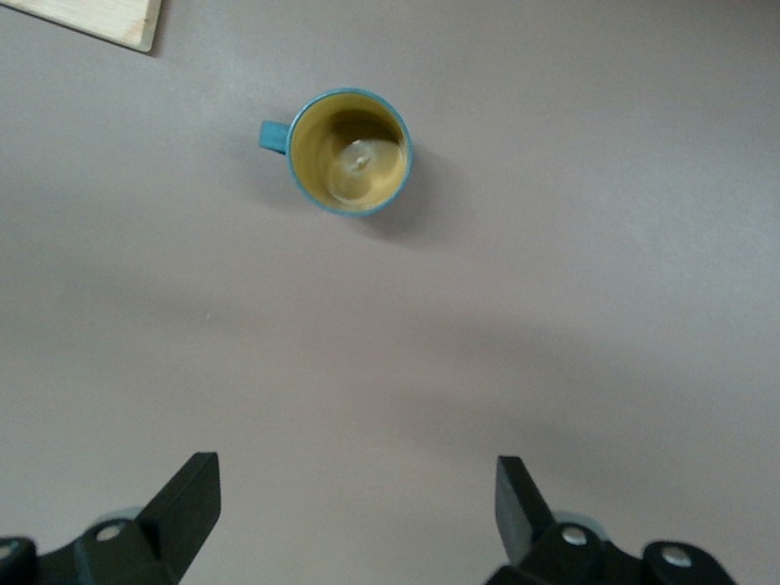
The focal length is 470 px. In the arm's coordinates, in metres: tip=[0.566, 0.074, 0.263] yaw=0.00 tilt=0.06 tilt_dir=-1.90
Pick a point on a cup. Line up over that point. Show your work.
Cup: at (345, 145)
Spot straight below the gripper: (383, 309)
Error right in the picture ≈ -0.030 m
Error up in the picture ≈ 0.143 m
Picture right, in the arm's axes = (cos(yaw), sin(yaw)) = (cos(0.00), sin(0.00)) = (1.000, 0.000)
Picture up, in the arm's axes = (-sin(yaw), cos(yaw)) = (0.000, 1.000)
Move = error right × picture right + error up × picture up = -0.030 × (1.000, 0.000) + 0.143 × (0.000, 1.000) = (-0.030, 0.143) m
Goal = tip + move = (0.566, 0.074) + (-0.030, 0.143) = (0.536, 0.217) m
Distance to move = √((-0.030)² + 0.143²) = 0.146 m
Already lined up (within 0.02 m)? 0.146 ≥ 0.02, so no
